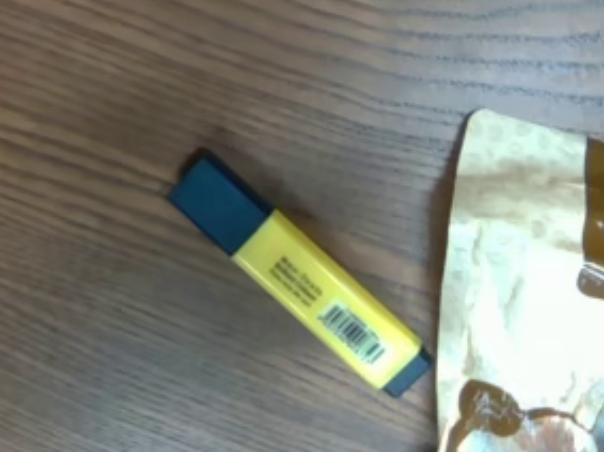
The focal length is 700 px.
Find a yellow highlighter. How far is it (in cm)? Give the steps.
Location: (231, 214)
Edge pixels: (186, 172), (415, 380)
Span in the image = √((415 - 186)² + (380 - 172)²) = 309 px
Real span ≈ 11.4 cm
Depth = focal length · real span / span in the image = 700 · 11.4 / 309 = 25.8 cm
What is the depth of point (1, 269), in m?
0.280
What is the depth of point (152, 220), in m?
0.271
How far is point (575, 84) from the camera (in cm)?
25.1
